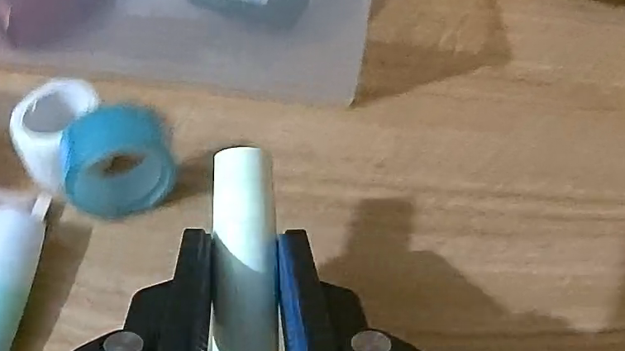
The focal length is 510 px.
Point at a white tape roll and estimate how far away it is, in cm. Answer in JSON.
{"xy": [38, 122], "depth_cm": 18.8}
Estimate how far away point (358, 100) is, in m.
0.21
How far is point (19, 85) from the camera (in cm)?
23.6
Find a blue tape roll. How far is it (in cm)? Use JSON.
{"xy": [125, 130], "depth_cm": 15.9}
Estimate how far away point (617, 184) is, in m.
0.17
